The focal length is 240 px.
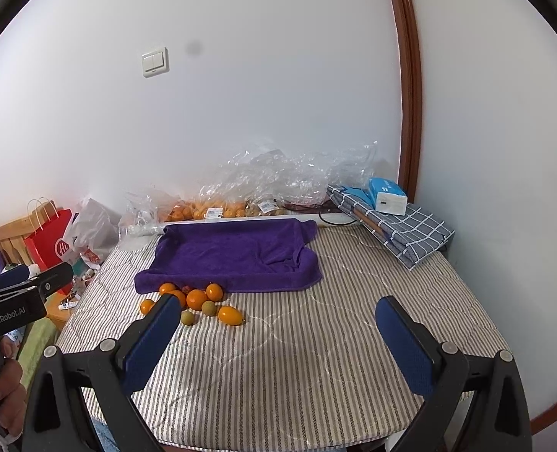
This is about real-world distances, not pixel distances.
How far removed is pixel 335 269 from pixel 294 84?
0.529 meters

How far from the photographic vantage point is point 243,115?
25.24 inches

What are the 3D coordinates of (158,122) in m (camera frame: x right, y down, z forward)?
(-0.380, -0.328, 0.623)

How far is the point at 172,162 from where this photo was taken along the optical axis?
69.0cm

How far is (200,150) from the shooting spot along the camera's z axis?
2.235 ft

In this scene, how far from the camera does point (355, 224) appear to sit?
0.613 m

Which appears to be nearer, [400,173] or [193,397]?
[193,397]

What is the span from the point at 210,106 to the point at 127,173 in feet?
1.239

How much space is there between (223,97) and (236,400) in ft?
2.366

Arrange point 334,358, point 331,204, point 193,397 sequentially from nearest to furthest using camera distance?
point 193,397, point 334,358, point 331,204

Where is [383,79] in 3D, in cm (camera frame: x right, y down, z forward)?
(33.5, -47.2, 59.3)

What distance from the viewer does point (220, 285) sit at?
0.430 metres

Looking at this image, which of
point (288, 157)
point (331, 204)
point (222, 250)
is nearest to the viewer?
point (222, 250)

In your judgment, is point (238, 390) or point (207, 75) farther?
point (207, 75)

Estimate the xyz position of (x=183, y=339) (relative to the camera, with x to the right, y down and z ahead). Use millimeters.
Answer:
(-158, 190, 337)

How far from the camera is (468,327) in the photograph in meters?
0.294

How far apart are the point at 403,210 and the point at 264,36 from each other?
2.088ft

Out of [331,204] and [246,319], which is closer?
[246,319]

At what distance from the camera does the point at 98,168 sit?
0.666 m

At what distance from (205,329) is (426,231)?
549 mm

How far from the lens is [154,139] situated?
0.647m

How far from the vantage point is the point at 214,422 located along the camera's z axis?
0.220 m

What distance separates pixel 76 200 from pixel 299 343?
3.290ft
